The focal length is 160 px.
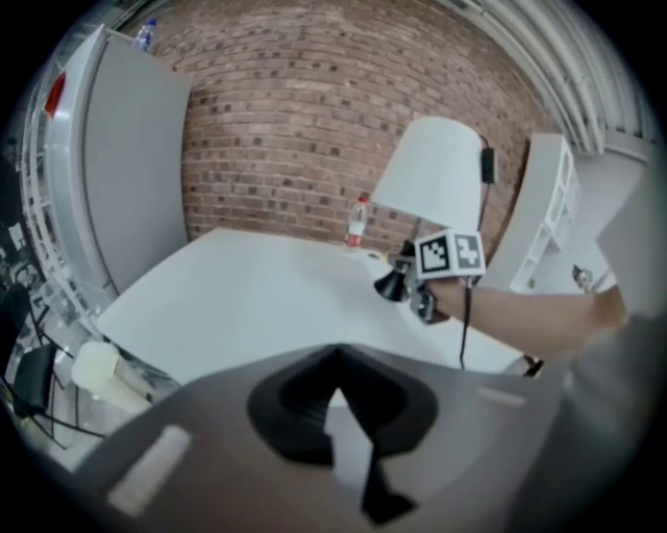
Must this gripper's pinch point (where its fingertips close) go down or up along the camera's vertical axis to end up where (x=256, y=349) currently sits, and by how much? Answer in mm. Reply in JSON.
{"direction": "down", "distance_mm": 93}

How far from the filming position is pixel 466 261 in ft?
0.593

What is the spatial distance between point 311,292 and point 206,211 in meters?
0.790

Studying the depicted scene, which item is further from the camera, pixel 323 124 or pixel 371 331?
pixel 323 124

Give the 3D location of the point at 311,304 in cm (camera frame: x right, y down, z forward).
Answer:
(-5.5, 9.1, 36.5)

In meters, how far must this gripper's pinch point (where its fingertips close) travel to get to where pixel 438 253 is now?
0.186

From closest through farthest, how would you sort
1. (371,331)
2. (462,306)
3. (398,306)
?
(462,306) → (371,331) → (398,306)

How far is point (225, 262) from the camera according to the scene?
0.421 m

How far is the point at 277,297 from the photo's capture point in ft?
1.181

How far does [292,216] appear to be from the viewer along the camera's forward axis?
75.8 cm

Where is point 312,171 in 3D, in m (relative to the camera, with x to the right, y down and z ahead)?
(-0.102, -0.440, 0.658)

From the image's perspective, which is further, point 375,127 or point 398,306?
point 375,127

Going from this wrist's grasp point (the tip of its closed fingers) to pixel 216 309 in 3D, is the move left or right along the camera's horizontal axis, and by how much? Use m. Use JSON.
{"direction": "left", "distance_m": 0.259}

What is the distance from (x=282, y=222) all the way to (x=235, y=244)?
302 mm

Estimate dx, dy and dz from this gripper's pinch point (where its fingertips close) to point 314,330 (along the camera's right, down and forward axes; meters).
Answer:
(-0.049, 0.078, 0.195)

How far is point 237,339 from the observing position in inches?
9.64

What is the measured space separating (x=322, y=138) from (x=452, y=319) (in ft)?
2.844

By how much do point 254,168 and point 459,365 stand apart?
3.371ft

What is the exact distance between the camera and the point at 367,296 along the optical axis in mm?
434

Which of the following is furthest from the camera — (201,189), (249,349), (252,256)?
(201,189)

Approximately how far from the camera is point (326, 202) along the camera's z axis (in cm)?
73.7

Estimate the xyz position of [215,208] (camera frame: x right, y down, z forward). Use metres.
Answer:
(-0.634, -0.308, 0.694)

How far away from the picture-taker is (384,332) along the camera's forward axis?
33.3 cm

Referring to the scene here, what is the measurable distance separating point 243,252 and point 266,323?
308 mm

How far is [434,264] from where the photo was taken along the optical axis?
211 mm

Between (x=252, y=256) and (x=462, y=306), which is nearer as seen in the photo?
(x=462, y=306)

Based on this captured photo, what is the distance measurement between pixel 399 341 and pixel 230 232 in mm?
731
